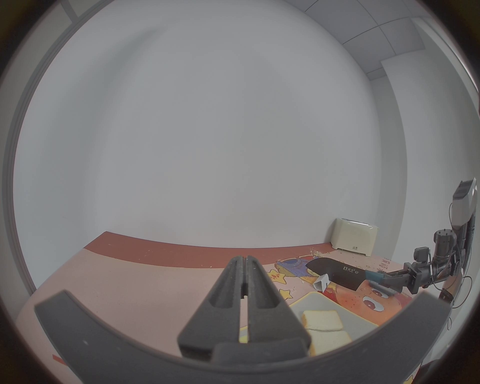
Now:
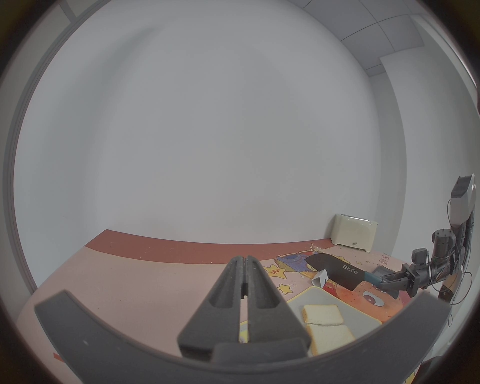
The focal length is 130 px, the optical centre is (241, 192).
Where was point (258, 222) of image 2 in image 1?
[258, 227]
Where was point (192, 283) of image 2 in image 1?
[192, 287]
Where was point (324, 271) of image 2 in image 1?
[325, 275]
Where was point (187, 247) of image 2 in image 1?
[186, 251]
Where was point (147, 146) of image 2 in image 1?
[148, 148]
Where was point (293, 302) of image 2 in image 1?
[292, 307]
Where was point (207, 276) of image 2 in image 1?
[207, 281]
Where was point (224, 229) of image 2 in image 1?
[224, 233]
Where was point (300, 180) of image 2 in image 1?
[301, 184]
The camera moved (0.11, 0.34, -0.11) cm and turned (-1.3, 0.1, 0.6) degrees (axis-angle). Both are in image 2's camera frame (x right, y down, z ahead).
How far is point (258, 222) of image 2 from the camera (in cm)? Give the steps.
Match in image 1: (258, 227)
Lens distortion: small
Without the rotation = (258, 227) rotated by (1.3, -0.1, -0.6) degrees = (258, 224)
Parallax in y = 224 - 222 = 2 px, too small to triangulate
Depth ≈ 47.1 cm
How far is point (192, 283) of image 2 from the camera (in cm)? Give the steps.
Match in image 1: (192, 287)
Lens distortion: too large to triangulate
Depth ≈ 21.8 cm
